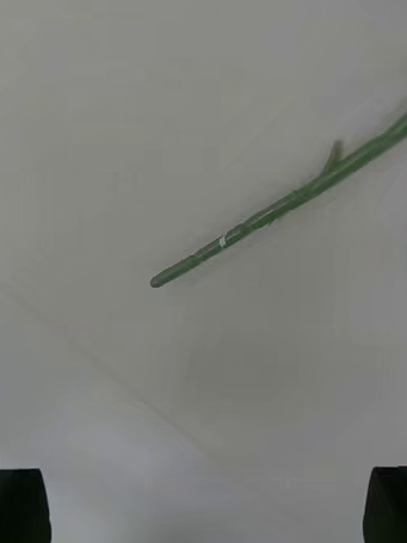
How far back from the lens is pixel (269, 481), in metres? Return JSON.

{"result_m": 0.344}

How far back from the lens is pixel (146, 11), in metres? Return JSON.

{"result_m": 0.158}

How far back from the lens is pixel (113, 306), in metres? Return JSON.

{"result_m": 0.269}

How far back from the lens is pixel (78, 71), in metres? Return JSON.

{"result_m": 0.181}

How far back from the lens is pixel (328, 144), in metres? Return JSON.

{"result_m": 0.170}

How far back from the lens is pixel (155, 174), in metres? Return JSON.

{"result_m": 0.201}

